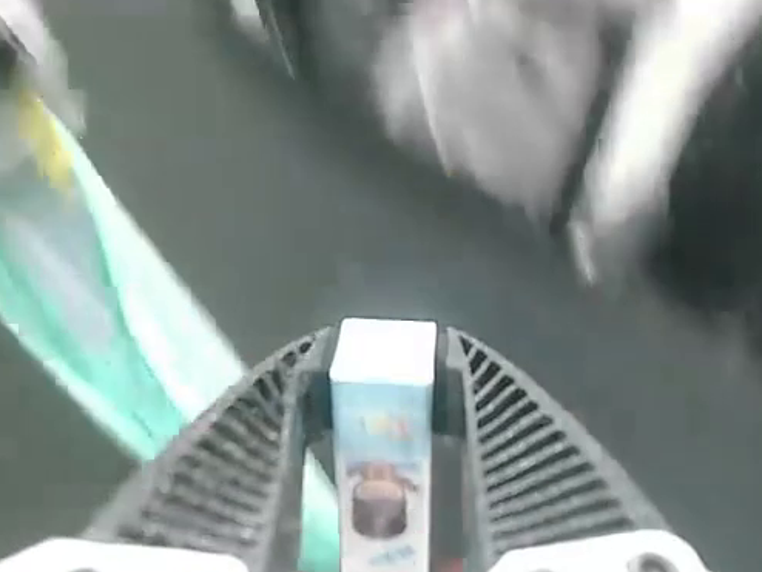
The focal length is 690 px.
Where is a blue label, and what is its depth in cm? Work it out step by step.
Position in the image: (384, 460)
Edges: (335, 461), (430, 465)
Size in pixels = √((430 − 335)² + (465 − 461)²) = 95 px
Real size ≈ 1.7 cm
Distance from the camera = focal length × real size ÷ size in pixels = 690 × 1.7 ÷ 95 = 12.3 cm
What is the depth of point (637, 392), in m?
0.43
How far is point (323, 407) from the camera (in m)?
0.12
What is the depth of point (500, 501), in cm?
8.8
